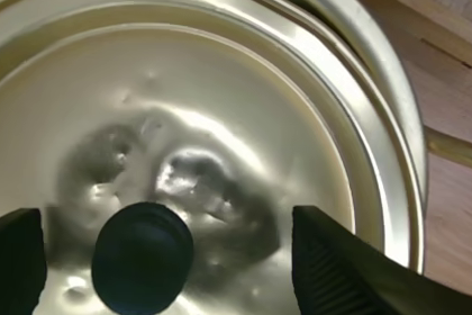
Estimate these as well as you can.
Q1. Could you tell me whether the black knob would fit into a gap 10mm wide? Yes or no?
A1. no

Q2. Determine the distance from the black knob at pixel (143,258) to the lid at pixel (183,128). Answer in a sentence.
A2. I get 41mm.

Q3. The lid or the black knob: which one is farther away from the camera? Answer in a sentence.
A3. That's the lid.

